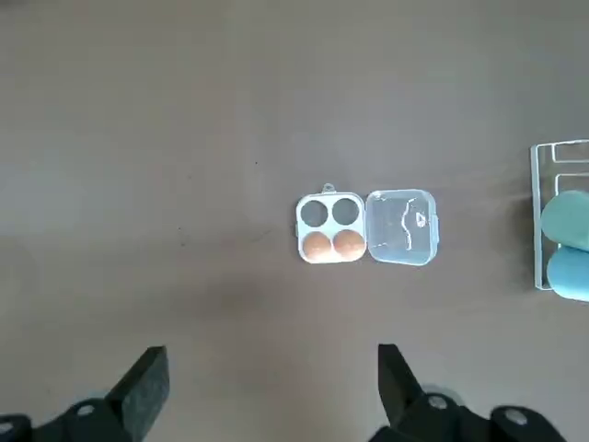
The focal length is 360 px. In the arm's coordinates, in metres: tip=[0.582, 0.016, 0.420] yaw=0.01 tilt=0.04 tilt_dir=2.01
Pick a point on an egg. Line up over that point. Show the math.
Egg: at (348, 241)
Where the gripper would land: (295, 236)
Error right in the image ≈ 0.079 m
Error up in the image ≈ -0.003 m
Image right, in the arm's axes = (cos(yaw), sin(yaw)) = (cos(0.01), sin(0.01)) = (1.000, 0.010)
Image up, in the arm's axes = (-sin(yaw), cos(yaw)) = (-0.010, 1.000)
Move = error right × image right + error up × image up = 0.079 × (1.000, 0.010) + (-0.003) × (-0.010, 1.000) = (0.079, -0.002) m
Goal = tip + move = (0.582, 0.016) + (0.079, -0.002) = (0.661, 0.014) m
Distance to move = √(0.079² + (-0.002)²) = 0.079 m
Lined up before the move (within 0.02 m)? 0.079 ≥ 0.02, so no
